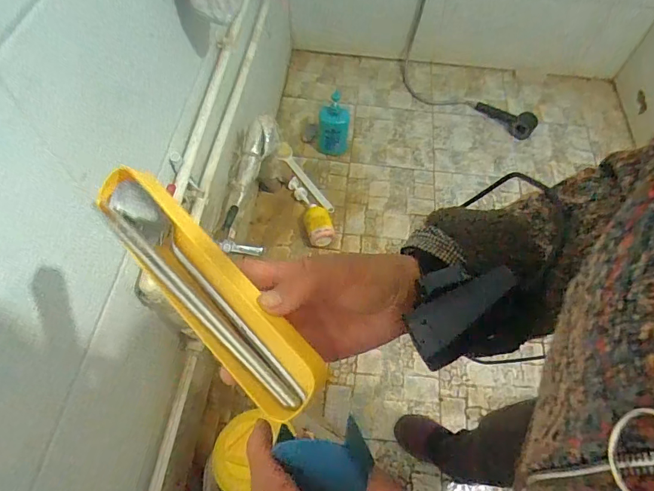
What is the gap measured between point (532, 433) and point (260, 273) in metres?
0.184

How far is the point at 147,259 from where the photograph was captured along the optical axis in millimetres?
271

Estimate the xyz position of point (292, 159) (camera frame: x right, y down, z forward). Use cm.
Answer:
(-13.0, -32.6, 161.7)

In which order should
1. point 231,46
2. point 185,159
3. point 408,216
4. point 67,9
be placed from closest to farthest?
point 67,9 → point 185,159 → point 231,46 → point 408,216

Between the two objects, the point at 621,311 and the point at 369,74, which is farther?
the point at 369,74

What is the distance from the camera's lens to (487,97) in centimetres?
195.8

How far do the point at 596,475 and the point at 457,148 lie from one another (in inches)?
66.78

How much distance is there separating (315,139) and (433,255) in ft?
4.891

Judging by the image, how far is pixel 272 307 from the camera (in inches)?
9.43

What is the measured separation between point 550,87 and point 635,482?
7.819ft

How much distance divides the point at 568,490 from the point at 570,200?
20.8cm

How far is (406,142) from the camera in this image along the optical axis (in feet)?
5.844

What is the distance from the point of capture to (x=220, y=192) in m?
1.055

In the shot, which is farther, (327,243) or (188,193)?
(327,243)

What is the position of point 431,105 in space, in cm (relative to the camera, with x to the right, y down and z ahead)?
(49.2, -65.5, 197.7)

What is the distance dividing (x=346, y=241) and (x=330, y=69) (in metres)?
1.099

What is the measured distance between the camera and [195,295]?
0.263m

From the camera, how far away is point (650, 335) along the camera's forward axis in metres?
0.125

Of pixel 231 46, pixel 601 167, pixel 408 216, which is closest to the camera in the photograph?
pixel 601 167

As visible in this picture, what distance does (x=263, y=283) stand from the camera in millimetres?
287

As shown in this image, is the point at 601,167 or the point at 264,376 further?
the point at 601,167

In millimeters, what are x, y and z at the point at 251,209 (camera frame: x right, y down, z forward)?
(-263, -126, 1501)

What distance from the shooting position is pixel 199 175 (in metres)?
0.855
